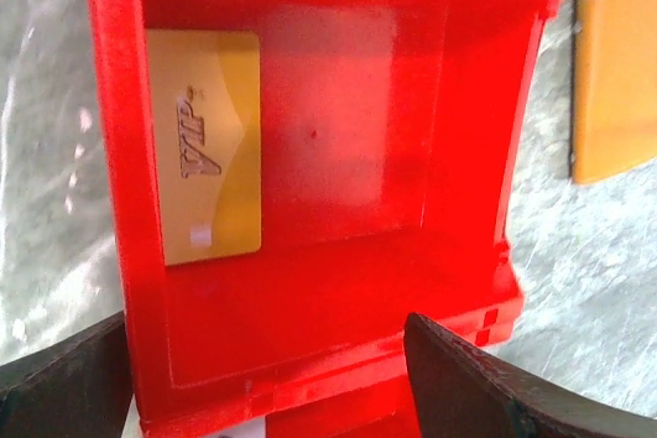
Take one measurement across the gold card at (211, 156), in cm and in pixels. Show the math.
Actual size ≈ 7.8 cm
Edges: (201, 30), (219, 256)
Size in the image = √((219 − 201)² + (256 − 30)²) = 227 px
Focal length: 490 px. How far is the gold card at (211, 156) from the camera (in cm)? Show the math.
Distance = focal length × actual size ÷ size in the image = 490 × 7.8 ÷ 227 = 16.8 cm
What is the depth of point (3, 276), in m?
0.173
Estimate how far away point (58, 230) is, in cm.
17.6
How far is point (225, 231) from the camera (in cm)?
18.2
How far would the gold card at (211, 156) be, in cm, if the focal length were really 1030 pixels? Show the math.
Distance = focal length × actual size ÷ size in the image = 1030 × 7.8 ÷ 227 = 35.4 cm
